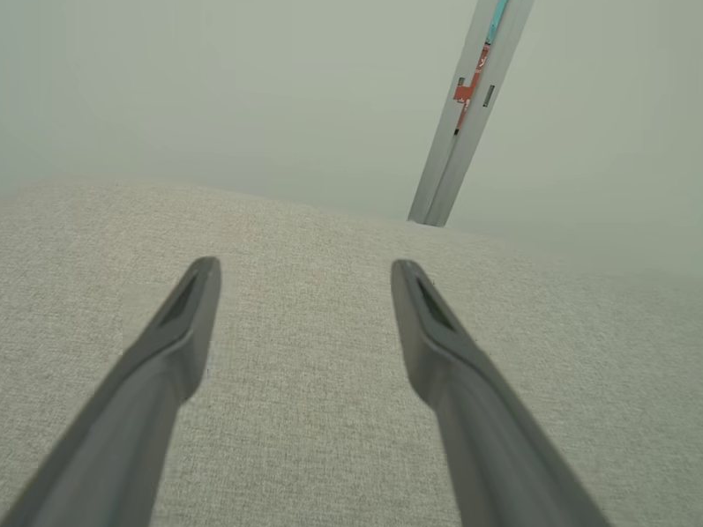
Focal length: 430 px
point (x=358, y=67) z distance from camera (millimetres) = 690
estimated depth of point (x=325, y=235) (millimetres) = 418
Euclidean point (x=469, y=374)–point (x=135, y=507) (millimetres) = 57
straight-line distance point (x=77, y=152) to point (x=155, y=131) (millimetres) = 163
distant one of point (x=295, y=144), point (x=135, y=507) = point (x=295, y=144)
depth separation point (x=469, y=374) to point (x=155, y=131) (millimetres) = 642
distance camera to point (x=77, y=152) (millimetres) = 727
